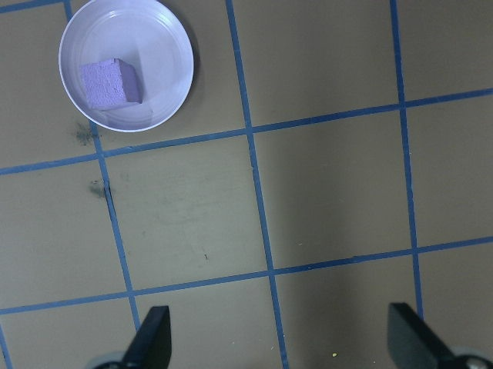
The range from the camera to the rough purple foam cube at column 108, row 80 is 48.7 cm.
The true width of the rough purple foam cube at column 108, row 80 is 7.7 cm.
